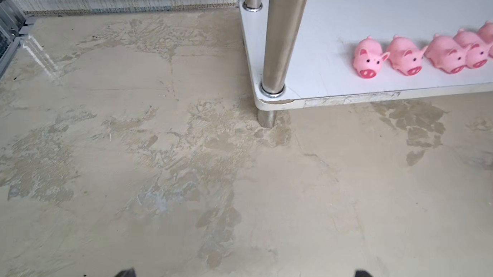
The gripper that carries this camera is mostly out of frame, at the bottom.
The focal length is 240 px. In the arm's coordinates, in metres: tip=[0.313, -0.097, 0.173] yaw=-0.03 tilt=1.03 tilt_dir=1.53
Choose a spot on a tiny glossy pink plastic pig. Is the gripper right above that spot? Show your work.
Tiny glossy pink plastic pig: at (468, 40)
Going straight down, the gripper lands at: (238, 275)
Gap right in the picture ≈ 0.286 m
Gap up in the picture ≈ 0.233 m
Picture right, in the arm's axes = (cos(yaw), sin(yaw)) = (cos(-0.03), sin(-0.03)) = (1.000, -0.030)
Picture up, in the arm's axes = (-sin(yaw), cos(yaw)) = (0.030, 1.000)
Move = gap right · picture right + gap up · picture up = 0.286 · (1.000, -0.030) + 0.233 · (0.030, 1.000) = (0.293, 0.224) m
Target = tip + move = (0.313, -0.097) + (0.293, 0.224) = (0.606, 0.127) m
Length of the move = √(0.293² + 0.224²) = 0.369 m
Lined up (within 0.02 m)? 0.369 ≥ 0.02, so no
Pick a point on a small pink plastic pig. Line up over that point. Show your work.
Small pink plastic pig: at (368, 56)
Going straight down, the gripper lands at: (238, 275)
Gap right in the picture ≈ 0.149 m
Gap up in the picture ≈ 0.202 m
Picture right, in the arm's axes = (cos(yaw), sin(yaw)) = (cos(-0.03), sin(-0.03)) = (1.000, -0.030)
Picture up, in the arm's axes = (-sin(yaw), cos(yaw)) = (0.030, 1.000)
Move = gap right · picture right + gap up · picture up = 0.149 · (1.000, -0.030) + 0.202 · (0.030, 1.000) = (0.155, 0.198) m
Target = tip + move = (0.313, -0.097) + (0.155, 0.198) = (0.468, 0.101) m
Length of the move = √(0.155² + 0.198²) = 0.251 m
Lined up already (within 0.02 m)? 0.251 ≥ 0.02, so no
